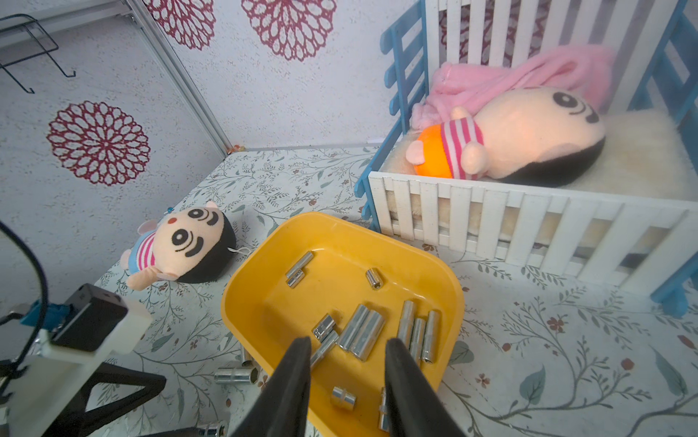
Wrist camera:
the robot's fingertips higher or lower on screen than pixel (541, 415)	higher
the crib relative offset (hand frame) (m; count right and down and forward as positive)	(+0.221, -0.003, +0.107)
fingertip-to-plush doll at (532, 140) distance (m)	0.248
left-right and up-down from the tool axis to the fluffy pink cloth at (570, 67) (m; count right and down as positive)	(+0.243, -0.102)
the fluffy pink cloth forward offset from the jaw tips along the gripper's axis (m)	0.242
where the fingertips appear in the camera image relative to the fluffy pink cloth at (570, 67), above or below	below
